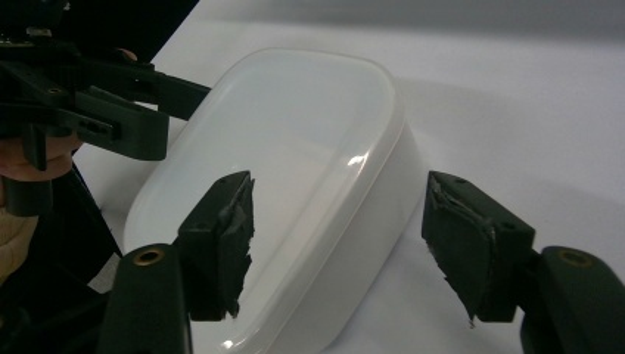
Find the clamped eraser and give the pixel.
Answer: I can't tell, because I don't see any clamped eraser.
Which is at a greater distance from the camera, point (422, 155) or point (347, 112)?
Answer: Point (422, 155).
Where in the image can you see the lid?
Answer: (288, 155)
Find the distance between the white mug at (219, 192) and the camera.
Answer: I can't see the white mug here.
